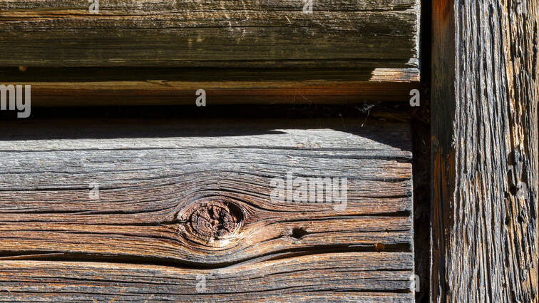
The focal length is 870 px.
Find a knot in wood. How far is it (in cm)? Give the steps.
Location: (213, 221)
Opposite edges: (185, 222), (244, 219)
Size in pixels = √((244 − 185)² + (222 − 219)²) = 59 px
Physical size ≈ 4.0 cm
Distance from the camera = focal length × physical size / size in pixels = 870 × 4.0 / 59 = 59.0 cm
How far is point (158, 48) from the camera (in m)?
0.582
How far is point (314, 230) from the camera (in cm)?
58.3
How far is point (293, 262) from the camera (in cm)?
58.2
